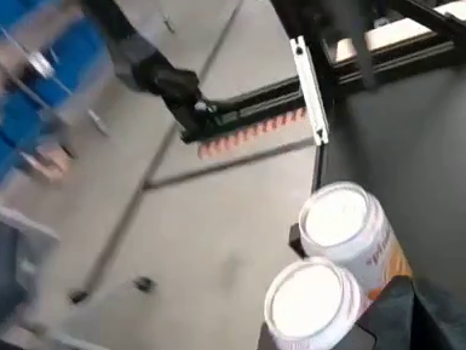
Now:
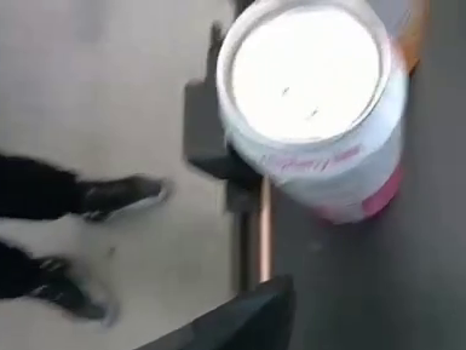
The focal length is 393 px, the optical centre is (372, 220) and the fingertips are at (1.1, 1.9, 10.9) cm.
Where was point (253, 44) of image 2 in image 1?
[282, 291]
